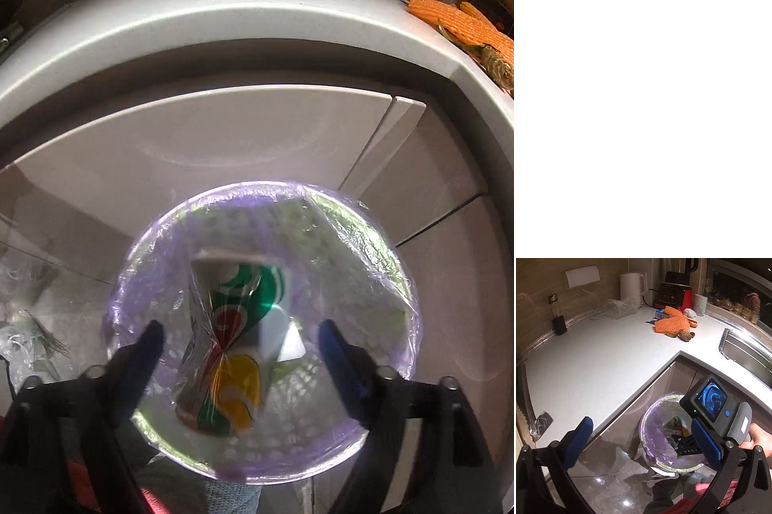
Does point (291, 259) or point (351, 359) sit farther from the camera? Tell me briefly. The more distant is point (291, 259).
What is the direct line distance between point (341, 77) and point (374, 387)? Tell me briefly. Roughly 16.2 cm.
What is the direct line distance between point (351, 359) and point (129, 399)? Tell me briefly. ~8.5 cm
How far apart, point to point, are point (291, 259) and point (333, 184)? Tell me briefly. Straight line: 9.6 cm.
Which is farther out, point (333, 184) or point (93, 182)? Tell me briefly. Point (333, 184) is farther.
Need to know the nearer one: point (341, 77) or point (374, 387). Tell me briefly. Point (374, 387) is closer.
